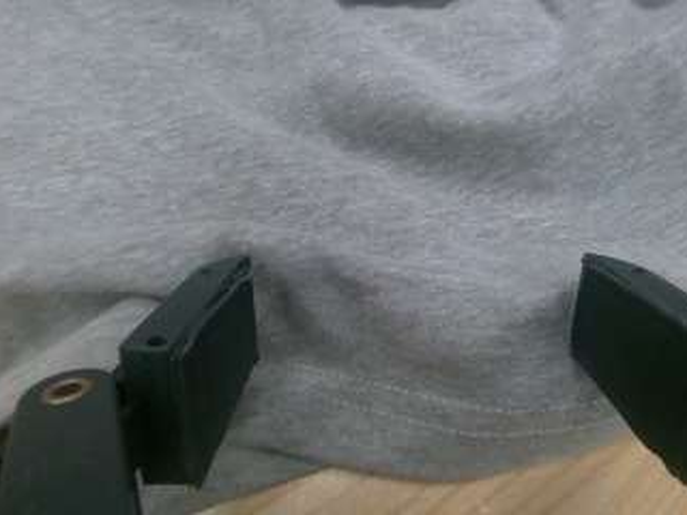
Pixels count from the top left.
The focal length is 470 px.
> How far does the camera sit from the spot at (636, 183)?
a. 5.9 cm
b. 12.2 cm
b.
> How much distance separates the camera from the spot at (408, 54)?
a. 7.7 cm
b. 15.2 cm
b.
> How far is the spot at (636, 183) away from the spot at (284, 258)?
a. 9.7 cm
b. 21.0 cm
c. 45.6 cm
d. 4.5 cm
a.
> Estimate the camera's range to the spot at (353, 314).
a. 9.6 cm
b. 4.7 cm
a.
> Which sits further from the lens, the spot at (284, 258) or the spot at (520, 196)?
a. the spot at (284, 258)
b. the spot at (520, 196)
b.
